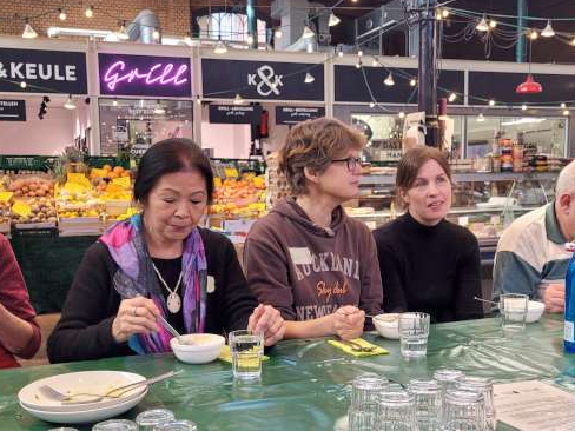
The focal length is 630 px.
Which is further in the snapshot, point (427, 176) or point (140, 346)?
point (427, 176)

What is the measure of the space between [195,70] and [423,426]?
6.96m

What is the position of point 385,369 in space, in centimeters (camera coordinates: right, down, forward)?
(26, 41, 164)

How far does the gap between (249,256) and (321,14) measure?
39.8 ft

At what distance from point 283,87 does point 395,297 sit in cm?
579

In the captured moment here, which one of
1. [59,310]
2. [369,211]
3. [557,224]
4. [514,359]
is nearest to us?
[514,359]

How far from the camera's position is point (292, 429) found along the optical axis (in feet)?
4.01

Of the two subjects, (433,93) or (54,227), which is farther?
(433,93)

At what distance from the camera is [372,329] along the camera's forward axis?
8.29 ft

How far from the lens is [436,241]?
289 cm

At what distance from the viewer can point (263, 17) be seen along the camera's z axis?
16.1 meters

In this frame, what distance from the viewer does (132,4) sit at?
48.8 feet

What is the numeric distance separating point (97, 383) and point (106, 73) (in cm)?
642

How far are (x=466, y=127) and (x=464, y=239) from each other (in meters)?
6.58

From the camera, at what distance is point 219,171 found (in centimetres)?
525

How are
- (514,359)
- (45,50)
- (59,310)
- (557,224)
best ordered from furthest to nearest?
(45,50), (59,310), (557,224), (514,359)

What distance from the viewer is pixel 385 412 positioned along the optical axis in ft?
3.50

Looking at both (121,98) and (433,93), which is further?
(121,98)

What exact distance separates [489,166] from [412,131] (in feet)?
3.65

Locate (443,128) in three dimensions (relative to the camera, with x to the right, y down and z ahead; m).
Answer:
(1.36, -0.74, 5.52)

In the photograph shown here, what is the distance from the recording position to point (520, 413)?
50.7 inches

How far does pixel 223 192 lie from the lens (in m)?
5.09

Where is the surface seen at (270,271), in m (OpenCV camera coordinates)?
(-0.07, 0.22, 2.38)
